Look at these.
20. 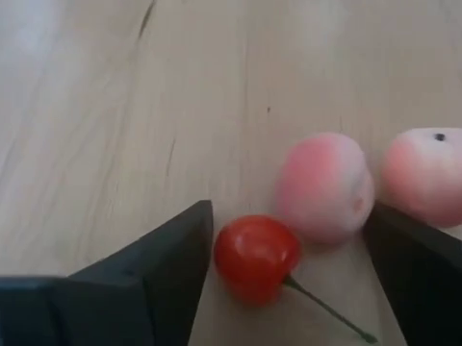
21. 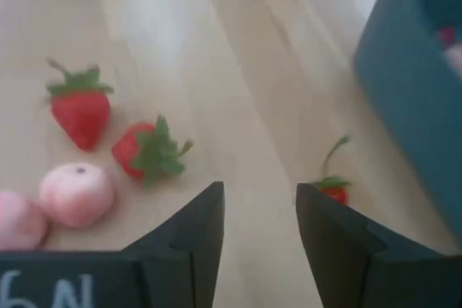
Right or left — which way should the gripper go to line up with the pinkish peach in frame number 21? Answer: left
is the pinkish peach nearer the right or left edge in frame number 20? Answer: right
